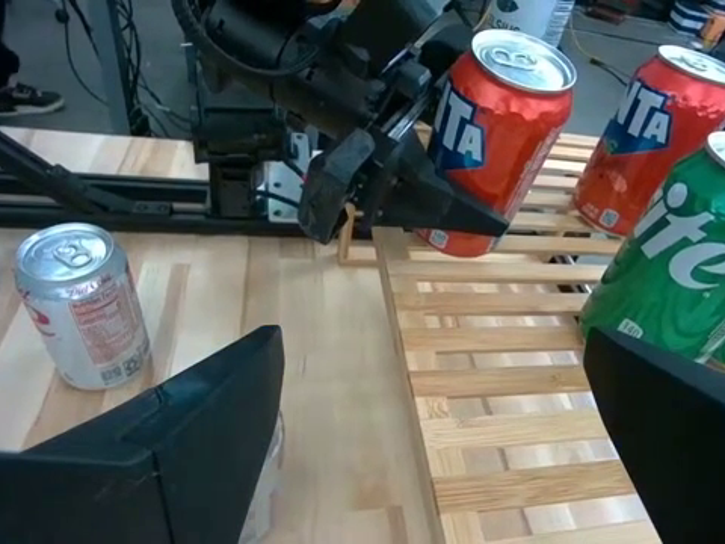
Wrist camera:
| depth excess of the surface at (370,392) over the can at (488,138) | 0.190 meters |
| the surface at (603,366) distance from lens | 0.097 meters |
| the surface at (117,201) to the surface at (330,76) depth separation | 0.242 meters |
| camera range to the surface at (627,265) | 0.227 meters |
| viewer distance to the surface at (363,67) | 0.264 meters |
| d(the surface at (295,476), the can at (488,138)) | 0.275 meters |
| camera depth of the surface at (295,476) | 0.366 meters |
